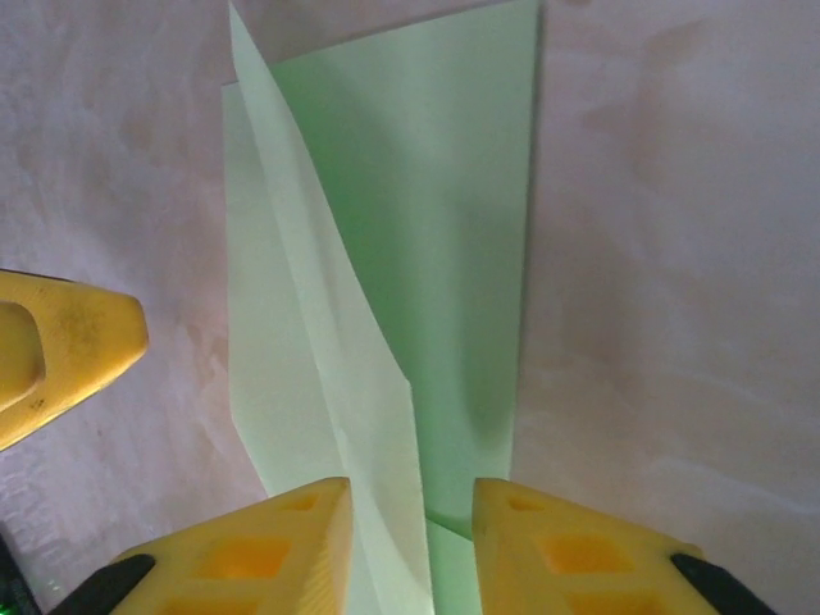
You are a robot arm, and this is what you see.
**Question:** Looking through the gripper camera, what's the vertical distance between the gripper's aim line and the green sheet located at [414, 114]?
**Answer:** Up by 6.4 cm.

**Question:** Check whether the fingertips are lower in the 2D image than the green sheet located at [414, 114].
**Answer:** Yes.

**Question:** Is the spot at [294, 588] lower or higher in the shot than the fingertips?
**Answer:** Lower.

